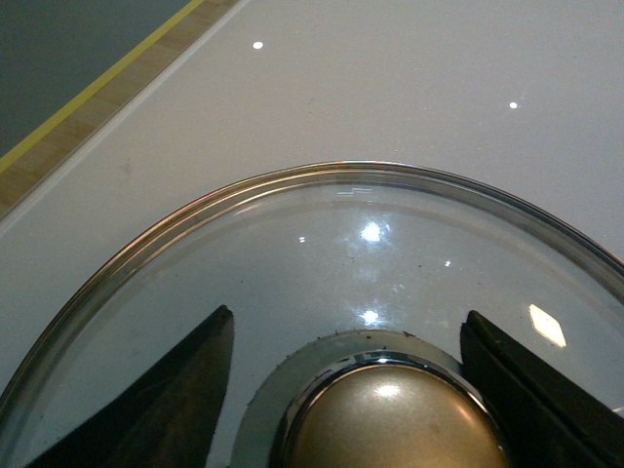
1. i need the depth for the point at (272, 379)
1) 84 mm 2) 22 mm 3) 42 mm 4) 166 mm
1)
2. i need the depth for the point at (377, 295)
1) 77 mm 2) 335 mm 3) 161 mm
3)
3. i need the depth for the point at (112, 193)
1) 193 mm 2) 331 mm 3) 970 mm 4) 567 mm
1)
